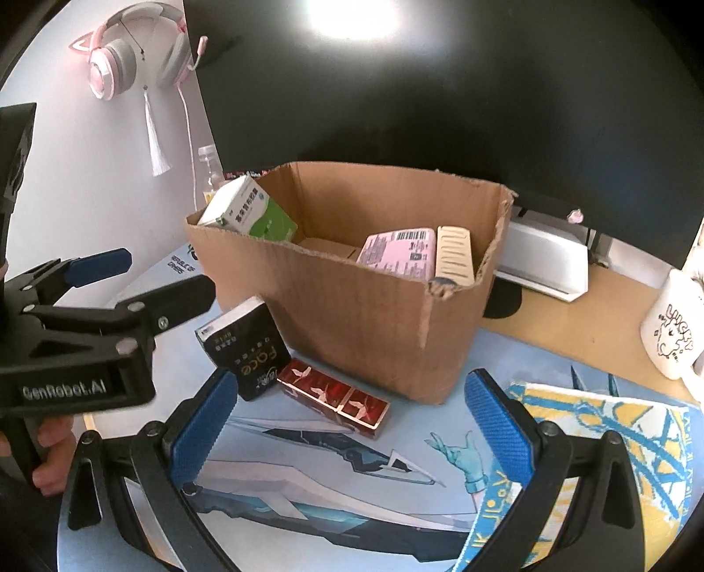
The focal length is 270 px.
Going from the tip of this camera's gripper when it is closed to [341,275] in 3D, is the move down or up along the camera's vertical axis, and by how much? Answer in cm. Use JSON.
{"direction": "up", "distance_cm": 4.4}

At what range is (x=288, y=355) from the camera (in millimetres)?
189

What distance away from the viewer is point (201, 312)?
112 millimetres

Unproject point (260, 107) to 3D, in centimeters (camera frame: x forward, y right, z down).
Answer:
(24.6, -10.3, -21.2)

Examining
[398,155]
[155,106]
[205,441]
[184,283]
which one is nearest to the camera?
[205,441]

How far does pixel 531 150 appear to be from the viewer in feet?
0.538

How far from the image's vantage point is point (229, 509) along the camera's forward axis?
0.115 m

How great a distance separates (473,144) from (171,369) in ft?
1.082

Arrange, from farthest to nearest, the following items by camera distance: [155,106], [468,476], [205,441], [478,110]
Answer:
[155,106]
[478,110]
[468,476]
[205,441]

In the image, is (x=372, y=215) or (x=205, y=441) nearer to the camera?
(x=205, y=441)

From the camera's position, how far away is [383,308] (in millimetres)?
118

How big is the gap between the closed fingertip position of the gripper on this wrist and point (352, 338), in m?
0.022

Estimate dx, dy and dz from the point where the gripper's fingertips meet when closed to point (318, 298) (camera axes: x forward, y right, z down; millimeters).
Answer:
(11, -18, -34)

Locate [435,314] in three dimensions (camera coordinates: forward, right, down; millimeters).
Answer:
(104, 33, 9)

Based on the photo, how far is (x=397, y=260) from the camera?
204 mm

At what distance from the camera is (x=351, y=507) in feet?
0.391

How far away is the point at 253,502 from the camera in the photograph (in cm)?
12.1

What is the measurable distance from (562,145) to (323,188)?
0.243 metres

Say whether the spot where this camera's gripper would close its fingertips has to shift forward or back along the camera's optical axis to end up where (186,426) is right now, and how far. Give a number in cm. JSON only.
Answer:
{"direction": "back", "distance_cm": 6.5}

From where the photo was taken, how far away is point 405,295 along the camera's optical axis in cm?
10.5

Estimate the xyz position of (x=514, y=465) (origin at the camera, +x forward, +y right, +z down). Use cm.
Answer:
(5.9, 5.0, 5.2)

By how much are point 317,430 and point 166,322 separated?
0.117m

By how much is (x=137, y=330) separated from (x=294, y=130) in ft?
0.863

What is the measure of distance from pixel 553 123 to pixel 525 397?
21.3 cm

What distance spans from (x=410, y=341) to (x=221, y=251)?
0.442 feet

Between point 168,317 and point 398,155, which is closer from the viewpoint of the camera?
point 168,317
